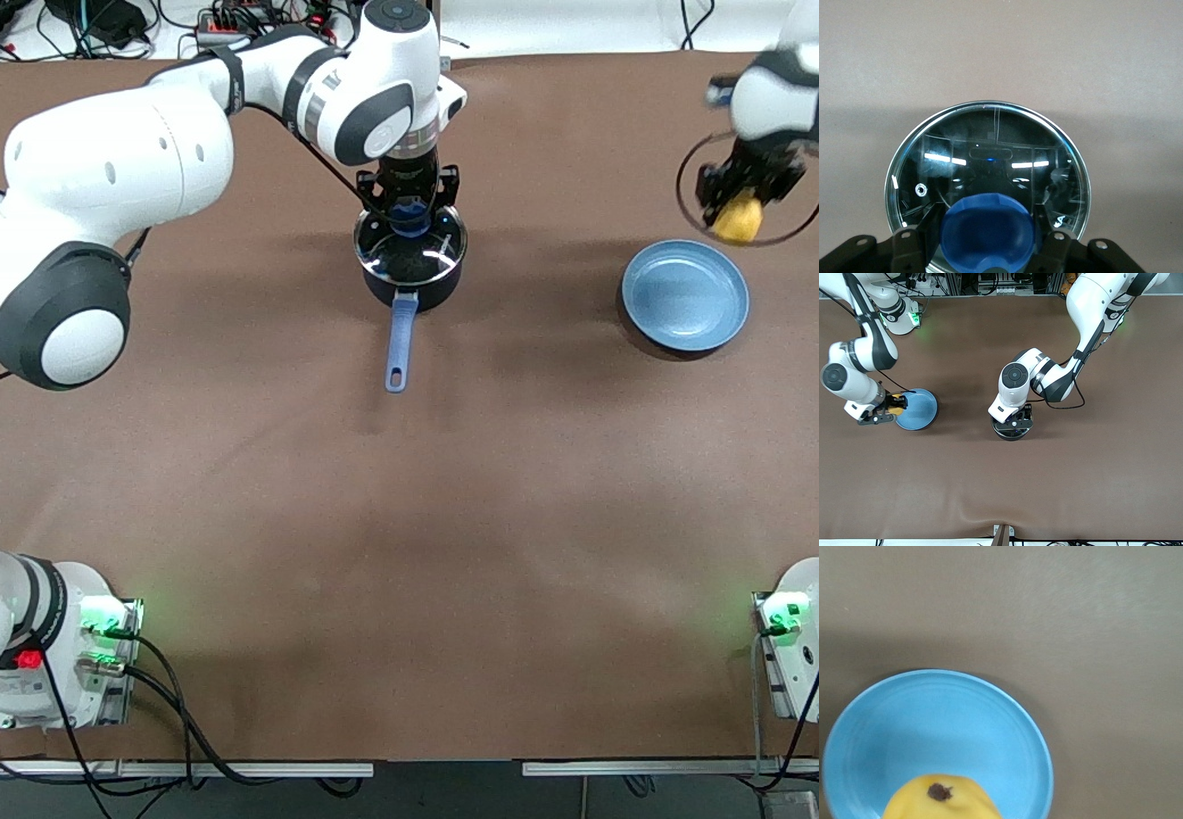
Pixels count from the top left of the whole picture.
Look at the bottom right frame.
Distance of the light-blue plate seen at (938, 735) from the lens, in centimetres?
Roughly 29.1 cm

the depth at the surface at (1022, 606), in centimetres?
Roughly 28.2 cm

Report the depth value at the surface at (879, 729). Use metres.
Roughly 0.287 m

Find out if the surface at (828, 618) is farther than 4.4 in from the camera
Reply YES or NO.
YES

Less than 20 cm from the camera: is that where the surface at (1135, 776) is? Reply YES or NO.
NO

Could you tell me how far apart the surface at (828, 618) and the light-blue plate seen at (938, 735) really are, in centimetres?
Roughly 13.3 cm

